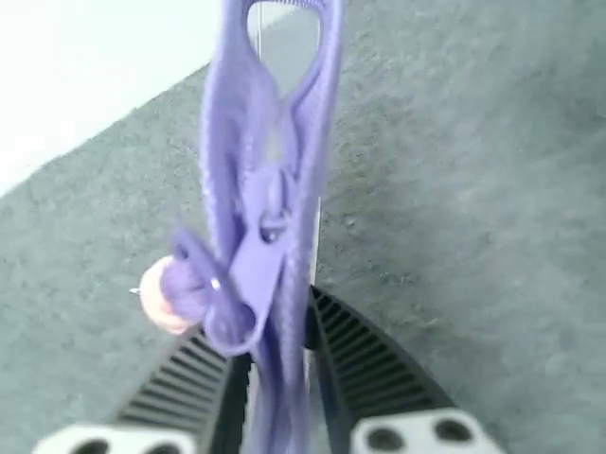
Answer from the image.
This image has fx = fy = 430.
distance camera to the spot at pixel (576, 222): 29.3 cm
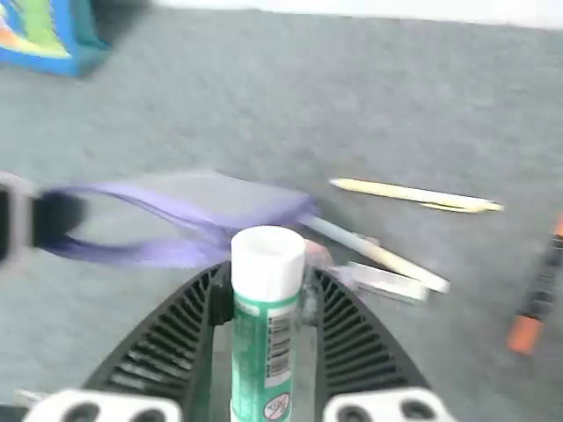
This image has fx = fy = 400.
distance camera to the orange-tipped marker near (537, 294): 30.0 cm
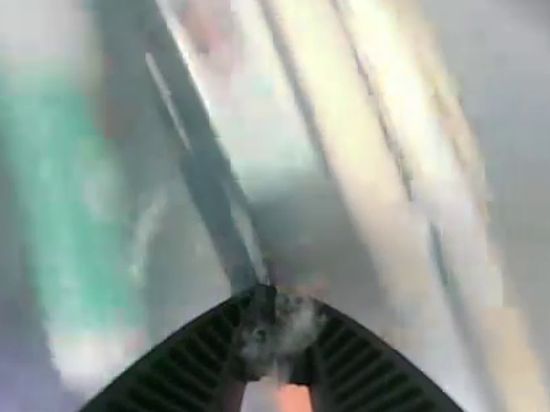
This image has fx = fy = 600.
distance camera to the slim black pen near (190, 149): 12.5 cm
